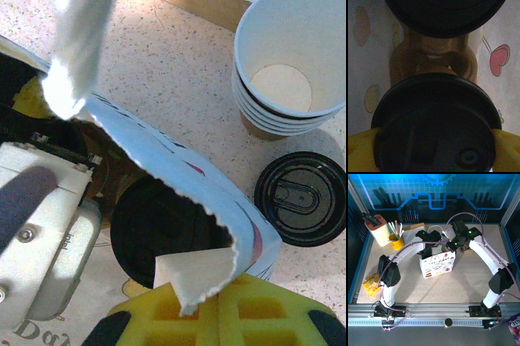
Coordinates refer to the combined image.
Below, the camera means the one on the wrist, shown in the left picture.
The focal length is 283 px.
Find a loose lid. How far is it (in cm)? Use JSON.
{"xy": [304, 198], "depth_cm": 28.0}
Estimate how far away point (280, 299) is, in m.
0.069
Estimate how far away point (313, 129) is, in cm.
31.3
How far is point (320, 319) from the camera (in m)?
0.060
